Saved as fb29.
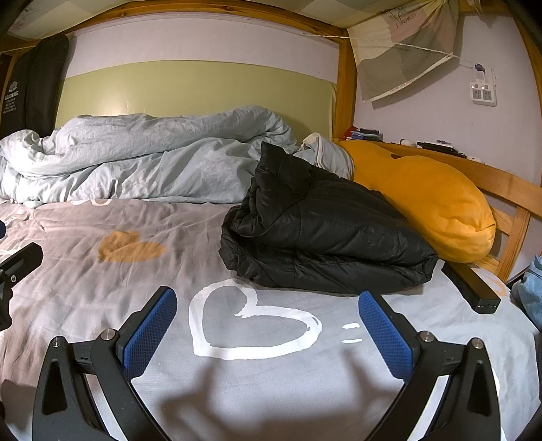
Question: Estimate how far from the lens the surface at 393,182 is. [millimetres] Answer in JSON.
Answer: {"result_mm": 451}

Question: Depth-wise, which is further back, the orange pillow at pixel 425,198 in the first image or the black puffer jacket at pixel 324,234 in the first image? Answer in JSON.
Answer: {"result": "orange pillow"}

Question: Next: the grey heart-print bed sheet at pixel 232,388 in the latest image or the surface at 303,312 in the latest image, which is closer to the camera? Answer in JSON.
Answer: {"result": "grey heart-print bed sheet at pixel 232,388 in the latest image"}

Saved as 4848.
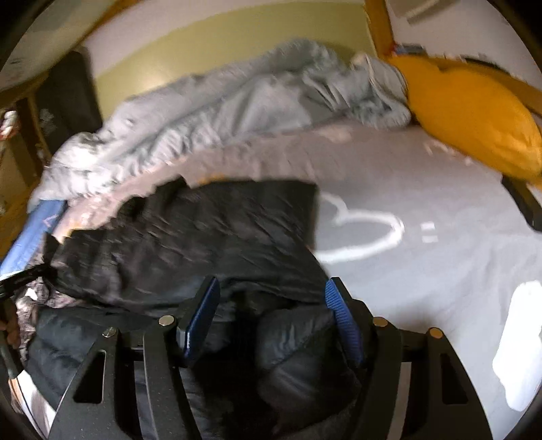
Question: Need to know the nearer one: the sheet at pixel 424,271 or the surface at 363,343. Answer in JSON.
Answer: {"result": "surface at 363,343"}

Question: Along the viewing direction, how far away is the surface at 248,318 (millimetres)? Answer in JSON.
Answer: {"result_mm": 141}

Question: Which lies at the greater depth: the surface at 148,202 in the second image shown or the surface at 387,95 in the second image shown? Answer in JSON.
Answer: {"result": "surface at 387,95 in the second image shown"}

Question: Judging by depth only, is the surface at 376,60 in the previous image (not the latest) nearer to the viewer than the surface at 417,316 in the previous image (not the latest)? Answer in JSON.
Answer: {"result": false}

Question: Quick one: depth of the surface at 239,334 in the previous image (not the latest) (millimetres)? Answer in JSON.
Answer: {"result_mm": 180}

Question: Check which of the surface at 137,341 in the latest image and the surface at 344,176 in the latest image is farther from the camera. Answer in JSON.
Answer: {"result": "surface at 344,176 in the latest image"}

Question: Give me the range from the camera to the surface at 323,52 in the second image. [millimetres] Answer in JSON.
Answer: {"result_mm": 606}

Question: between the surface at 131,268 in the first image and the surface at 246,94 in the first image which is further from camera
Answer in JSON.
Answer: {"result": "surface at 246,94 in the first image"}

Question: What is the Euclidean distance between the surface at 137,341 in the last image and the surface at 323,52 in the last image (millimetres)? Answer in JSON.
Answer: {"result_mm": 963}

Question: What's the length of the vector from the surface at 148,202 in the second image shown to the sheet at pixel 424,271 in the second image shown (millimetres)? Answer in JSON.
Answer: {"result_mm": 413}

